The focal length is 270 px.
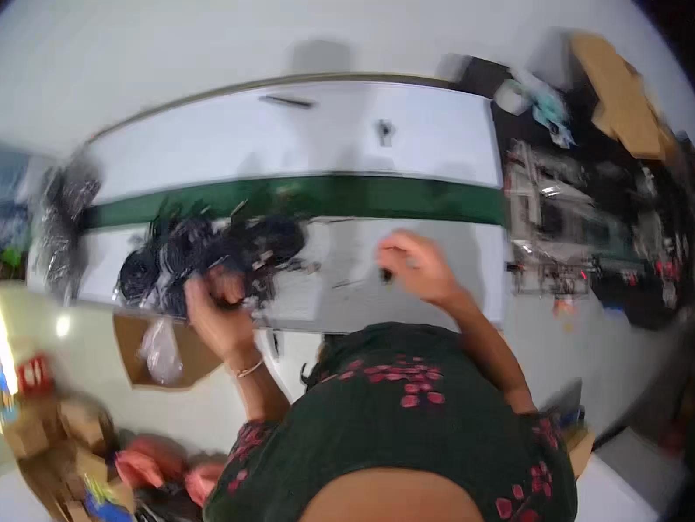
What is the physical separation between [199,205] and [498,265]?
0.68 m

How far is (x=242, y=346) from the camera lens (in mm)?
314

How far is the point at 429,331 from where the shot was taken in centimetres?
41.1

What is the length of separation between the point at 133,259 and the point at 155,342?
1.474 ft

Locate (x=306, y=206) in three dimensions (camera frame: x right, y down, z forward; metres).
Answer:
(-0.083, -0.111, 0.542)

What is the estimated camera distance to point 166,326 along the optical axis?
83.2 centimetres

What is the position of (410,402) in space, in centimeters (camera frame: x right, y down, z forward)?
(6.4, 13.6, 23.3)

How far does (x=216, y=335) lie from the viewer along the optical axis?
0.953ft

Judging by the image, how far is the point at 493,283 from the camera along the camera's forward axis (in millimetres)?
533

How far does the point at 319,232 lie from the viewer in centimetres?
54.3

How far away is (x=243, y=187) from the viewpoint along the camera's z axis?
0.55m

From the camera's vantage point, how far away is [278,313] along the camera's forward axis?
0.52 metres

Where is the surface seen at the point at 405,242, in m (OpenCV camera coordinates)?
(0.072, -0.023, 0.331)

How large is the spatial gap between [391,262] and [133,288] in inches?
24.52

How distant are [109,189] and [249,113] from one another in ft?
1.68

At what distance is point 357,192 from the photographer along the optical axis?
22.09 inches
